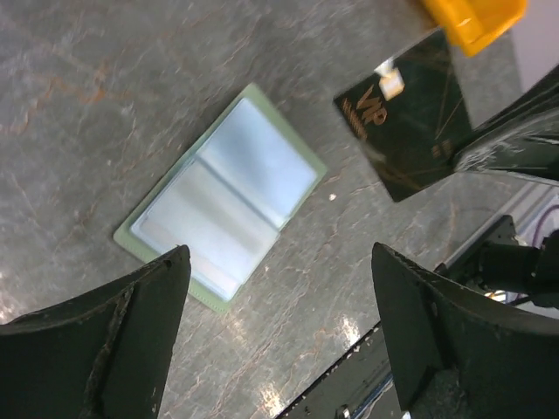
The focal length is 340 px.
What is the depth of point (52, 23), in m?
0.216
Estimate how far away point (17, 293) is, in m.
0.205
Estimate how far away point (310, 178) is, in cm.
30.6
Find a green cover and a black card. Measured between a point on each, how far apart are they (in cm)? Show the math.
Green cover: at (123, 236), depth: about 23.5 cm
Black card: at (410, 134), depth: about 17.4 cm
Gap across the image: about 18.4 cm
Depth gap = 23.5 - 17.4 = 6.1 cm
Distance = sqrt(gap across the image^2 + depth gap^2) = sqrt(18.4^2 + 6.1^2) = 19.4 cm
